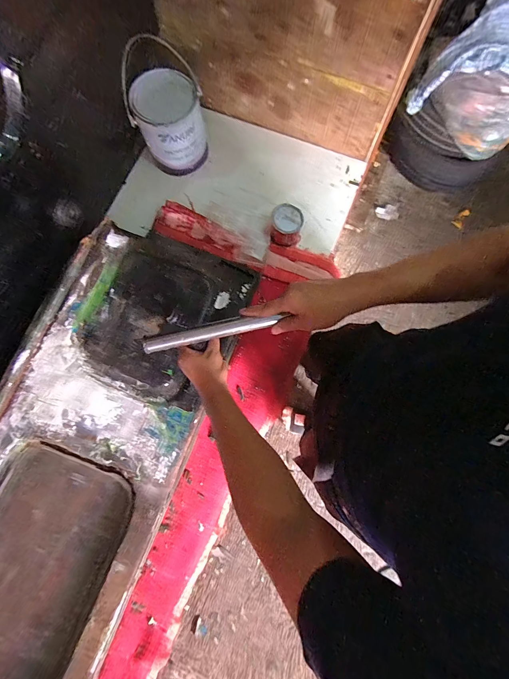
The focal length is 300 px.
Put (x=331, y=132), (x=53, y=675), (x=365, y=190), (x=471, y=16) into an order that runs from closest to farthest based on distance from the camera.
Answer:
(x=53, y=675), (x=331, y=132), (x=471, y=16), (x=365, y=190)

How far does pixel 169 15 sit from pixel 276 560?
39.09 inches

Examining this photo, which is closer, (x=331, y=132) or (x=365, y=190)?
(x=331, y=132)

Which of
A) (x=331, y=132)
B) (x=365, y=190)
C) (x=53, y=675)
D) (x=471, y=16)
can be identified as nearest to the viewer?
(x=53, y=675)

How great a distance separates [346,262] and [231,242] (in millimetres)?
894

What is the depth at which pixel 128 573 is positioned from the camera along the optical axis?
53.2cm

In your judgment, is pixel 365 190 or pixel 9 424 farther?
pixel 365 190

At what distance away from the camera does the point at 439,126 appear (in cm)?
121.8

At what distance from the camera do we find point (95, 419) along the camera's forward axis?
585mm

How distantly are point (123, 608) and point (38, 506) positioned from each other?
0.241 meters

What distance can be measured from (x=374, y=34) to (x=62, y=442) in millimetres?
935

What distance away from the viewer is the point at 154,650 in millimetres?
564

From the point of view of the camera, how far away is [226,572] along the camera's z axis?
1183 millimetres

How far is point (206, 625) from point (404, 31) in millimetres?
1770

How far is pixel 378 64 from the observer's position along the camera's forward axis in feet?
1.895

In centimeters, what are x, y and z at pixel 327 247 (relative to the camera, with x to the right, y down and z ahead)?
(17.6, -22.4, 73.5)

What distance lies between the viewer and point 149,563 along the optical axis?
0.586 meters

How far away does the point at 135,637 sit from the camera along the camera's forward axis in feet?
1.842

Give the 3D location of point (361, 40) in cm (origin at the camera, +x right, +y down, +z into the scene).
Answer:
(19.6, -54.5, 55.2)

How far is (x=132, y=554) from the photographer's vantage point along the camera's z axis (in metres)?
0.536

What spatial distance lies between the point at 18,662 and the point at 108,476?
318 millimetres

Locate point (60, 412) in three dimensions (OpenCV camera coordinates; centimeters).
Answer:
(-37.4, 14.0, 58.3)

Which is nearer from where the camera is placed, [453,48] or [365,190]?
[453,48]
